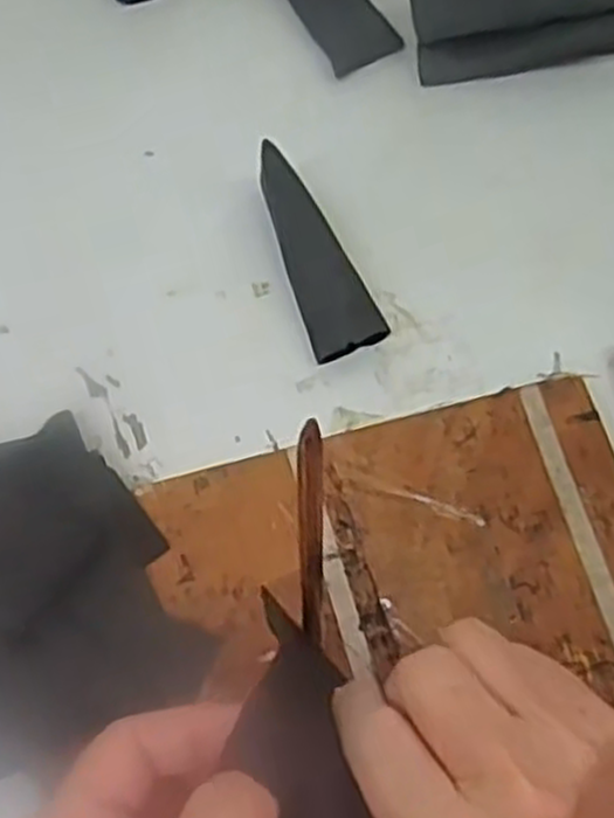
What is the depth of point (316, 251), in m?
0.433
